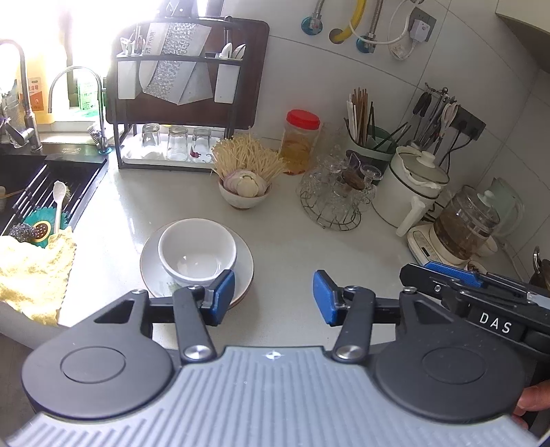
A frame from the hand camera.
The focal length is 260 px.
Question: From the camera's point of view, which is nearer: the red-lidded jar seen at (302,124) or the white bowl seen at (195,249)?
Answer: The white bowl is closest.

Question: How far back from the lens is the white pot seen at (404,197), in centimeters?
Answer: The camera is 61.4 cm from the white pot seen at (404,197).

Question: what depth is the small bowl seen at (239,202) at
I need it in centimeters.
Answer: About 52.7 cm.

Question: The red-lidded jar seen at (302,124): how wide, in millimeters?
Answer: Around 87 mm, I'd say.

